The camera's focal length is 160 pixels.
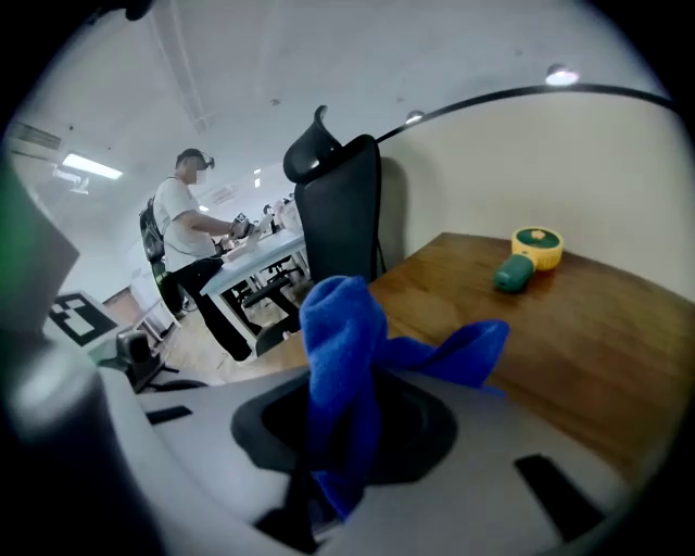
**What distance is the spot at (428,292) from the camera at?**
0.214 metres

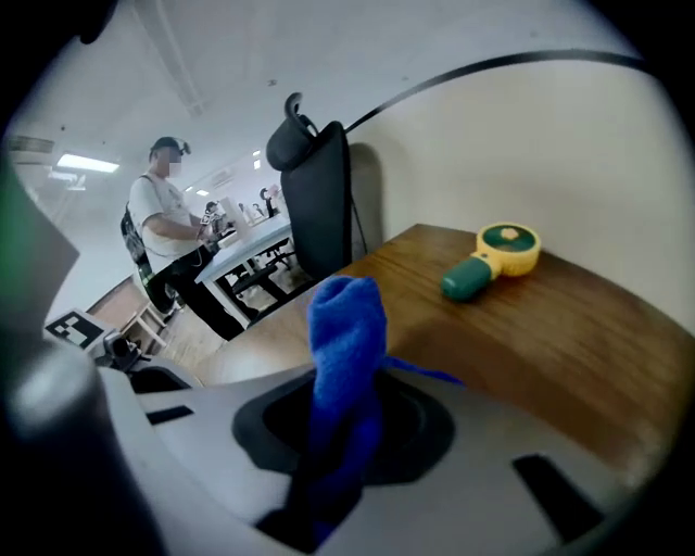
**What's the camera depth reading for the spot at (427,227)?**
0.324 metres

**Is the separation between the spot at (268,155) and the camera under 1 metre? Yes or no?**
yes

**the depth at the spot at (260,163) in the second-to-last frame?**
2.731 metres

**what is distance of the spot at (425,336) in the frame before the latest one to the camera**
0.161 metres

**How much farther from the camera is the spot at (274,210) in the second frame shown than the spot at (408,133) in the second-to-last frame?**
1.978 metres

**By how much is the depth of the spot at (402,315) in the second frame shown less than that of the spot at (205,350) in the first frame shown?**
1.408 metres

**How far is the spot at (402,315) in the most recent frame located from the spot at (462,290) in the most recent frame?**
0.069 metres

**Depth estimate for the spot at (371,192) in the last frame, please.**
0.436 metres

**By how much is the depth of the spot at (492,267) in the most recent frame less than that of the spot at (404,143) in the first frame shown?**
0.180 metres

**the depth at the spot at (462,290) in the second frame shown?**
0.148 metres

